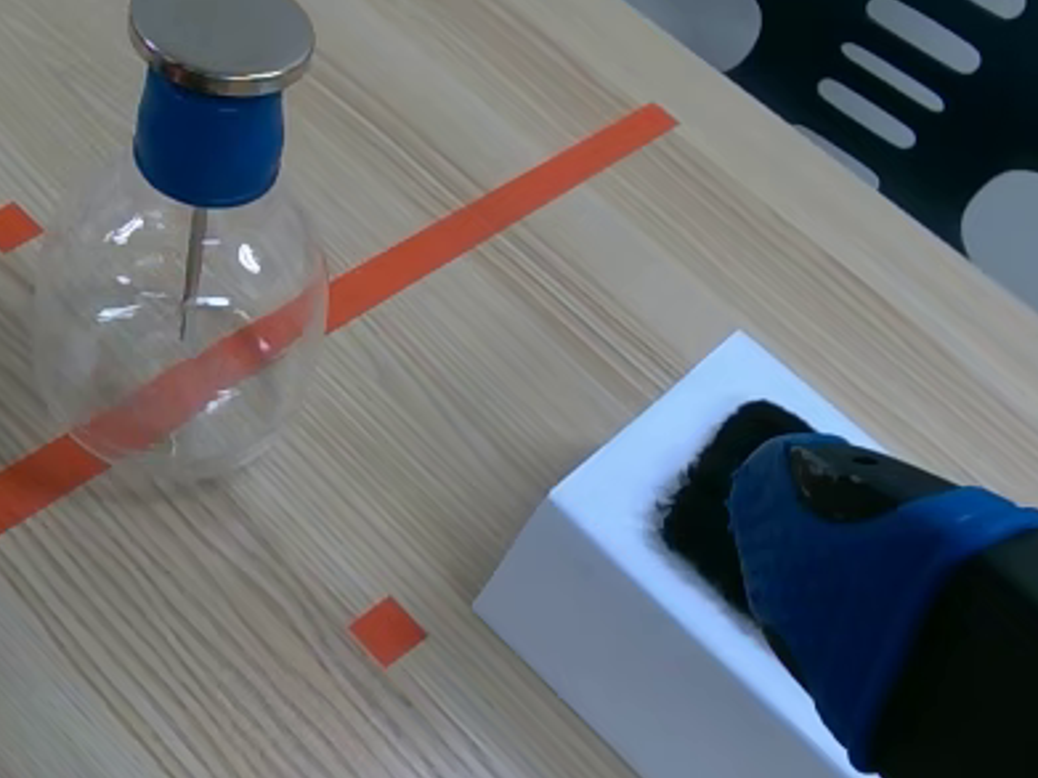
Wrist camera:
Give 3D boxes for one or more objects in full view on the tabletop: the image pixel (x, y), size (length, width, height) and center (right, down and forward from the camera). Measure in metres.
1. clear glass jar: [118, 370], [0.087, 0.050, 0.102], [-0.108, -0.012, 0.324] m

